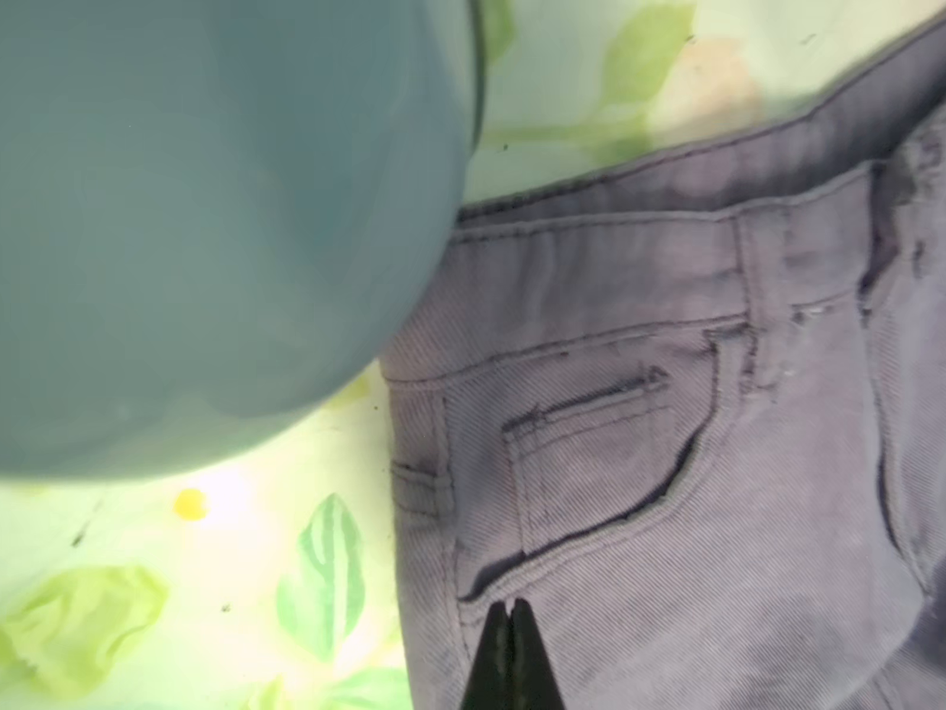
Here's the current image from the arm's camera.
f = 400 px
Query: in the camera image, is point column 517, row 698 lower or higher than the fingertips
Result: lower
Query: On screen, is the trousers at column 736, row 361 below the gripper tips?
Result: no
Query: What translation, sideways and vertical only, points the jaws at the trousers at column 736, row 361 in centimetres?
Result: right: 7.6 cm, then up: 3.4 cm
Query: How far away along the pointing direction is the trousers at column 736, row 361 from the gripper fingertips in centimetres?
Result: 5.6 cm
